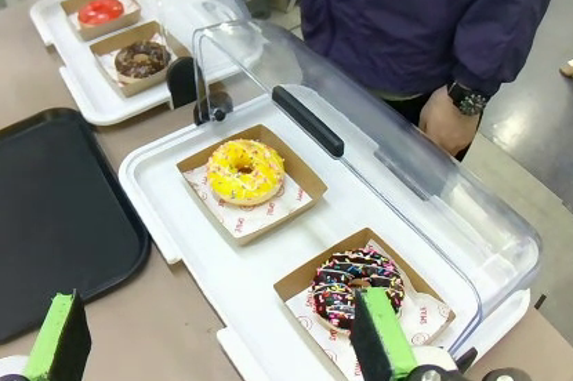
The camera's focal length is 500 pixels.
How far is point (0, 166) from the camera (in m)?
0.671
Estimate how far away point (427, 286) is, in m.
0.480
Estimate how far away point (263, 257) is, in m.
0.543
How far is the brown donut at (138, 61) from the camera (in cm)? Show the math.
Physical size ≈ 8.7 cm
Opposite edges: (116, 68), (167, 51)
Apparent size = sqrt((167 - 116)^2 + (68 - 51)^2) = 54 px
Depth = focal length * physical size / apparent size = 500 * 8.7 / 54 = 80.6 cm
